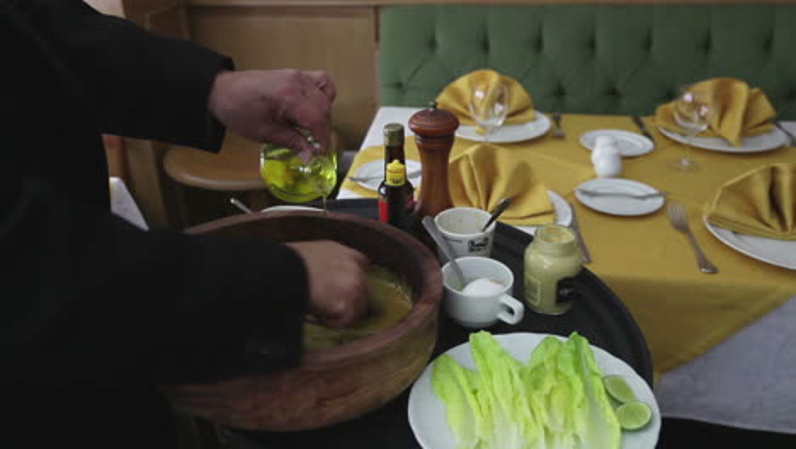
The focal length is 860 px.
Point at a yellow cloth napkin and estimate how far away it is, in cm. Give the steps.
Position in the image: (728, 111)
Edge pixels: (655, 114), (773, 109)
Apparent span = √((773 − 655)² + (114 − 109)²) = 118 px
True span ≈ 25.0 cm
Distance from the camera = focal length × true span ÷ apparent span = 860 × 25.0 ÷ 118 = 182.2 cm
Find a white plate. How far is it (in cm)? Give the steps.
Position in the image: (728, 148)
Edge pixels: (659, 130), (786, 143)
Apparent span = √((786 − 659)² + (143 − 130)²) = 128 px
True span ≈ 26.6 cm
Distance from the camera = focal length × true span ÷ apparent span = 860 × 26.6 ÷ 128 = 178.7 cm
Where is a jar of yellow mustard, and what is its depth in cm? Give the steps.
Position in the image: (551, 269)
Edge pixels: (546, 313), (557, 225)
Apparent span = √((557 − 546)² + (313 − 225)²) = 89 px
True span ≈ 11.6 cm
Distance from the camera = focal length × true span ÷ apparent span = 860 × 11.6 ÷ 89 = 112.1 cm
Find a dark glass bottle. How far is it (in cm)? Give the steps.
Position in the image: (393, 189)
Edge pixels: (392, 123), (398, 227)
Apparent span = √((398 − 392)² + (227 − 123)²) = 104 px
True span ≈ 14.2 cm
Distance from the camera = focal length × true span ÷ apparent span = 860 × 14.2 ÷ 104 = 117.4 cm
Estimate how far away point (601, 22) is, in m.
2.420
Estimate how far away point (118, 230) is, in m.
0.836
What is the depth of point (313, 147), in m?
1.195
